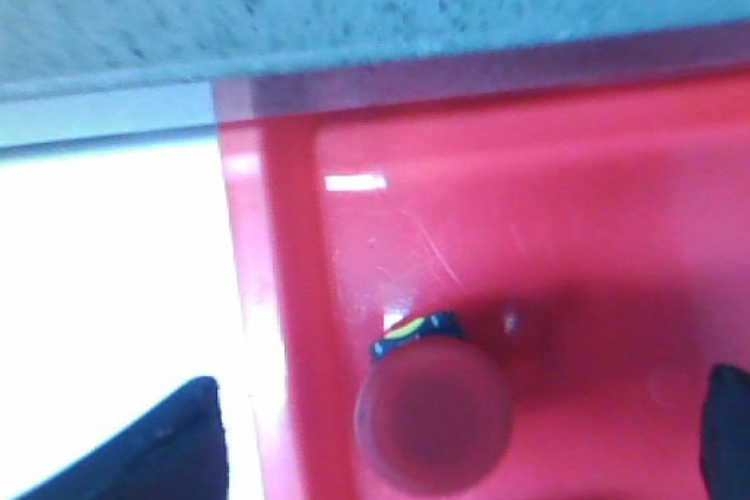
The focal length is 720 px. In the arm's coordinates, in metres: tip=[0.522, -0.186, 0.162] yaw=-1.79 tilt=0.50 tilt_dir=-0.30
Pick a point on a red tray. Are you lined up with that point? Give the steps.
Red tray: pixel (623, 239)
Going straight down, the gripper lands at: (470, 397)
Error right in the picture ≈ 0.057 m
Error up in the picture ≈ 0.046 m
Picture right, in the arm's axes = (cos(yaw), sin(yaw)) = (cos(-1.79), sin(-1.79)) = (-0.217, -0.976)
Picture up, in the arm's axes = (-sin(yaw), cos(yaw)) = (0.976, -0.217)
Move = error right * picture right + error up * picture up = 0.057 * (-0.217, -0.976) + 0.046 * (0.976, -0.217) = (0.033, -0.066) m
Goal = tip + move = (0.522, -0.186) + (0.033, -0.066) = (0.555, -0.252) m
Length of the move = sqrt(0.033^2 + (-0.066)^2) = 0.074 m
Lined up (within 0.02 m)? 0.074 >= 0.02, so no
